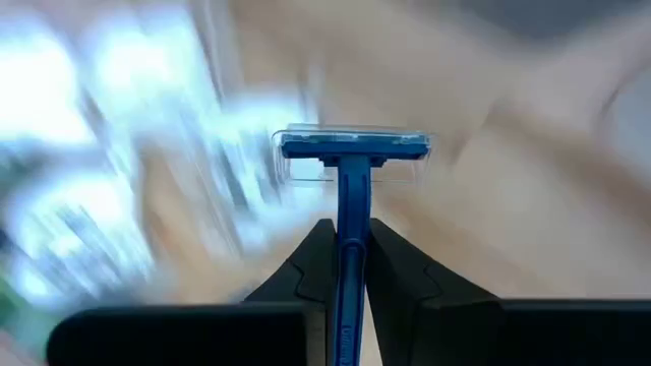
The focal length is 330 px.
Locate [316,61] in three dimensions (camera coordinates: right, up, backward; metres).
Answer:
(-0.005, 0.077, -0.212)

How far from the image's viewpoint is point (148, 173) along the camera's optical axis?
0.237m

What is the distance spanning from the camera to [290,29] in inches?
8.49

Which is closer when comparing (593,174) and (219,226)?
(593,174)

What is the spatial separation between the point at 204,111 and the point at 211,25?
0.059 meters

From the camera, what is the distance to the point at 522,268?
7.40 inches

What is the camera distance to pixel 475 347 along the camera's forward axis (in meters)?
0.044

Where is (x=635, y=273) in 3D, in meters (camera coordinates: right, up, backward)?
(0.166, -0.050, -0.176)

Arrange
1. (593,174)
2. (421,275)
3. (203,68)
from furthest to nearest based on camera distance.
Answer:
(203,68) > (593,174) > (421,275)

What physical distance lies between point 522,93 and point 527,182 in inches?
2.01

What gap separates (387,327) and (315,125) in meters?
0.149

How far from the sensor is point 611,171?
0.177 m

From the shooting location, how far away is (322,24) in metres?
0.211

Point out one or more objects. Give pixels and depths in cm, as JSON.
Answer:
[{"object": "blue razor", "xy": [354, 153], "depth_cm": 9.1}]

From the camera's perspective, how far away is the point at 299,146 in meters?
0.093

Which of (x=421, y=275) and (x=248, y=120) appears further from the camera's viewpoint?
(x=248, y=120)

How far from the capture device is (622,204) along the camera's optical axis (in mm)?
177

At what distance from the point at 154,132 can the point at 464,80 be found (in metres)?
0.206
